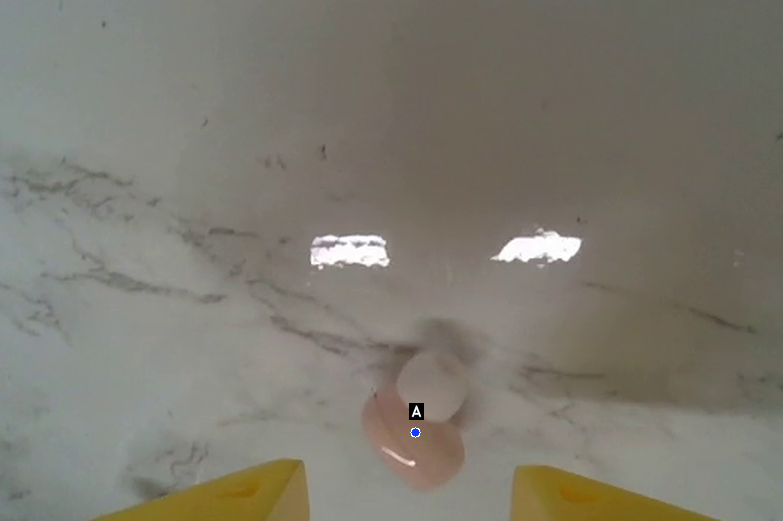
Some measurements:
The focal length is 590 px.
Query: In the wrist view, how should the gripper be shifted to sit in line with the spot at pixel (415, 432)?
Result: 0.000 metres left / 0.001 metres up
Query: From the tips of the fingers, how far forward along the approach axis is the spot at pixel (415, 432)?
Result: 0.010 metres
